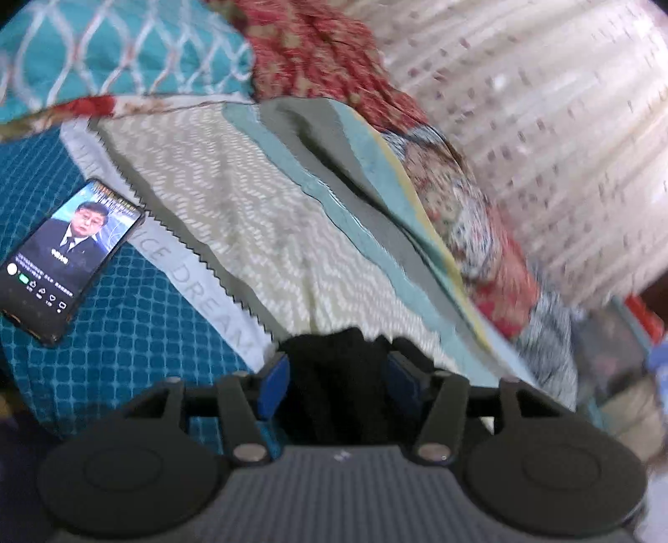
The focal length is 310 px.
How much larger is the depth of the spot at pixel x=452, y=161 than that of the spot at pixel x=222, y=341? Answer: 0.688 metres
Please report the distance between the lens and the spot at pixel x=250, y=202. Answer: 0.379 metres
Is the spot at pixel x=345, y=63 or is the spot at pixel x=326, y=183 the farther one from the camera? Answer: the spot at pixel x=345, y=63
